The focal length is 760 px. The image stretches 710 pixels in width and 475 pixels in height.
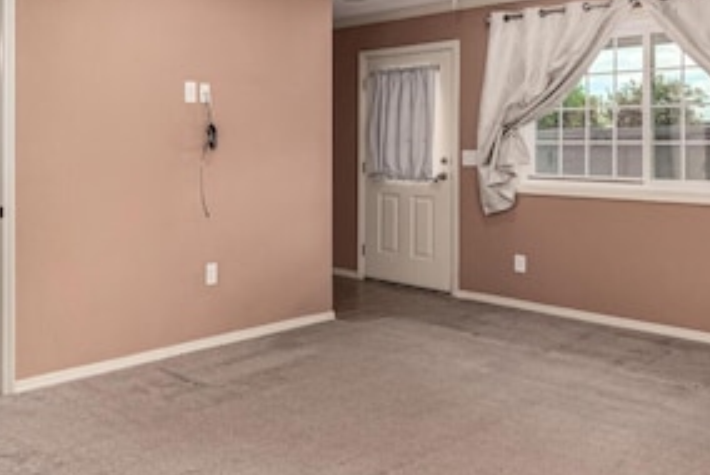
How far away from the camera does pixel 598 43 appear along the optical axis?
18.0 feet

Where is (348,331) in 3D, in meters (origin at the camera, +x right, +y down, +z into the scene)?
(-0.07, 0.60, 5.20)

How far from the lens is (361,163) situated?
7.07m

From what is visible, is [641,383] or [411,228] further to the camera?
[411,228]

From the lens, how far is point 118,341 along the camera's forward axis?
4.13 m

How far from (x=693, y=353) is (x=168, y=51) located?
11.8 ft

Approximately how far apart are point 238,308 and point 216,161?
3.15 ft

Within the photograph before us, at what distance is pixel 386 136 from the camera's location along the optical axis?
6.80 meters

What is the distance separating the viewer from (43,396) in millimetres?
3626

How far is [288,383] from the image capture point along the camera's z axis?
4018mm

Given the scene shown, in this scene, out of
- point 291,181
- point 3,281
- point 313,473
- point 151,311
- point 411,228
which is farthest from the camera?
point 411,228

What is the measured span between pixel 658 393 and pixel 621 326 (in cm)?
145

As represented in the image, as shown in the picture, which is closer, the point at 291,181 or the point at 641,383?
the point at 641,383

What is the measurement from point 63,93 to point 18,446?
175 cm

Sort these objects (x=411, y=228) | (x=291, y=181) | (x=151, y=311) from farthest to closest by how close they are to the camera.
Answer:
(x=411, y=228)
(x=291, y=181)
(x=151, y=311)

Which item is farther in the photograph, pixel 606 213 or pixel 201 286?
pixel 606 213

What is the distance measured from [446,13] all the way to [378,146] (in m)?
1.29

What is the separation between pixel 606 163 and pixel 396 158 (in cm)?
170

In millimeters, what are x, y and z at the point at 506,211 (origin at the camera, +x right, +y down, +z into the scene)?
(1109, -226, 6137)

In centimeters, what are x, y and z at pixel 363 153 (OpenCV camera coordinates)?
(5, -78, 704)

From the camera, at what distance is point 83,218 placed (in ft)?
12.8

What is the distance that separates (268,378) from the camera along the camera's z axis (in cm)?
408

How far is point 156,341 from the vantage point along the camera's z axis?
4339 mm
